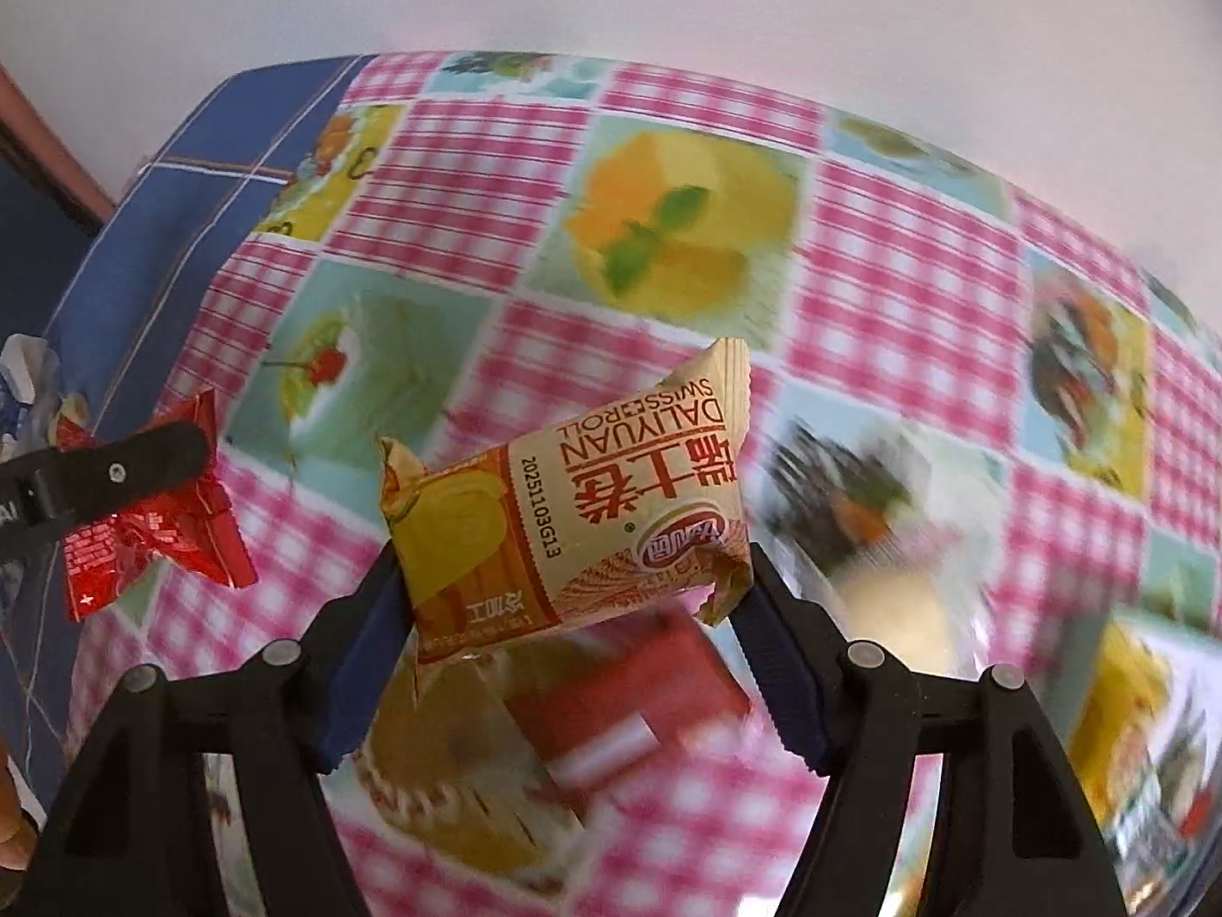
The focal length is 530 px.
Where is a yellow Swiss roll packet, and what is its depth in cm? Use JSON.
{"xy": [568, 513], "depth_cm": 10.1}
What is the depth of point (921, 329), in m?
0.202
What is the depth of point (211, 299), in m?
0.271
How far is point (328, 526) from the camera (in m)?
0.212
